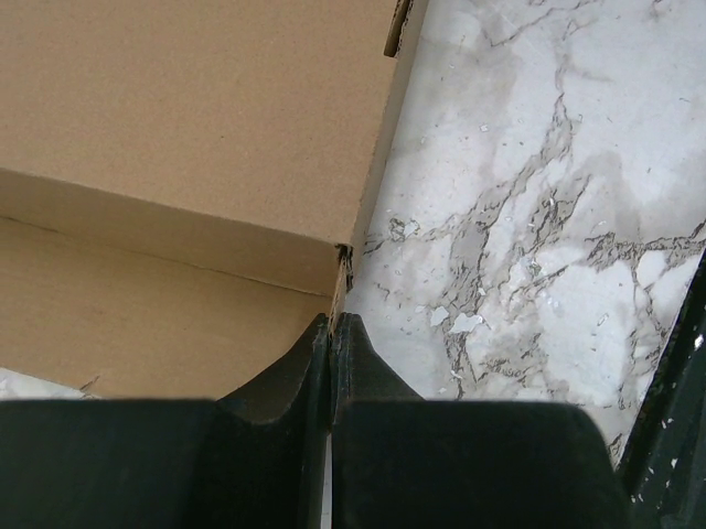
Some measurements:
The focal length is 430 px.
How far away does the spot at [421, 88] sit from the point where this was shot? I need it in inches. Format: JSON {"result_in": 7.8}
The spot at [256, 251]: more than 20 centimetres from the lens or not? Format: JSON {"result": false}
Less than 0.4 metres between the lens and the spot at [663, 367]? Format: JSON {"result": true}
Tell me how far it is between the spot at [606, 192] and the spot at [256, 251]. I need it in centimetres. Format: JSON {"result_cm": 15.0}
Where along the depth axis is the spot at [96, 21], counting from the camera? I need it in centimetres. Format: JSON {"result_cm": 13.3}
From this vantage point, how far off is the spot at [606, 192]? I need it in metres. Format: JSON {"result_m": 0.185}
